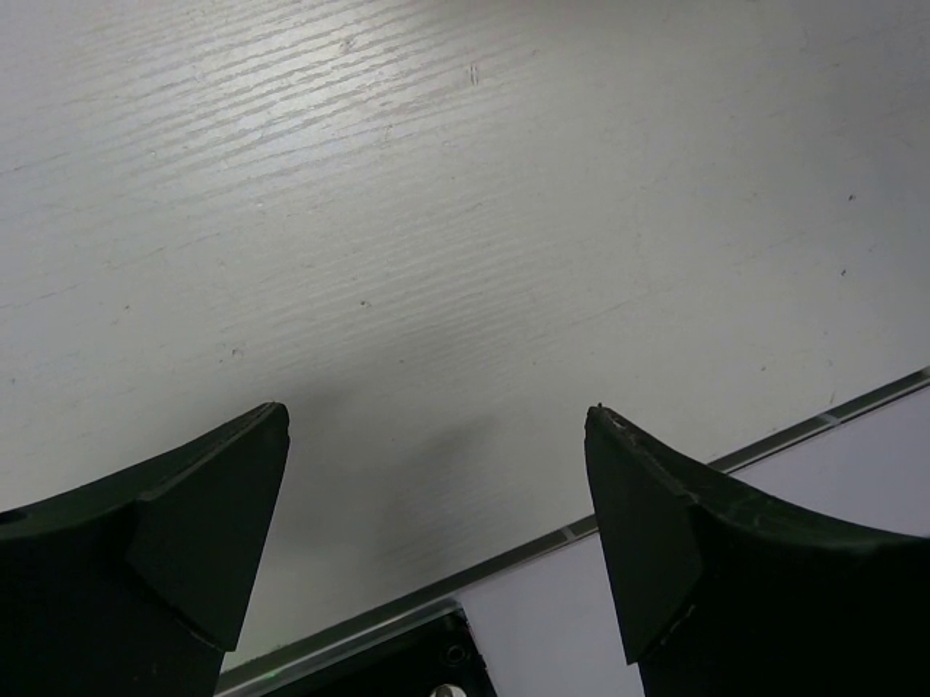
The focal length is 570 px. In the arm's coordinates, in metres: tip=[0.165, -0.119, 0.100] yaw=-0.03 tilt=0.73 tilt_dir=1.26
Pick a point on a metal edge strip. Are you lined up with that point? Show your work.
Metal edge strip: at (282, 667)
Spot straight below the gripper: (391, 353)
Error right in the picture ≈ -0.054 m
Error up in the picture ≈ -0.145 m
Picture right, in the arm's axes = (cos(yaw), sin(yaw)) = (cos(-0.03), sin(-0.03)) = (1.000, -0.030)
Picture up, in the arm's axes = (-sin(yaw), cos(yaw)) = (0.030, 1.000)
Move = error right · picture right + error up · picture up = -0.054 · (1.000, -0.030) + (-0.145) · (0.030, 1.000) = (-0.058, -0.143) m
Goal = tip + move = (0.165, -0.119) + (-0.058, -0.143) = (0.107, -0.262) m
Distance to move = √((-0.058)² + (-0.143)²) = 0.154 m
Lined up (within 0.02 m)? 0.154 ≥ 0.02, so no
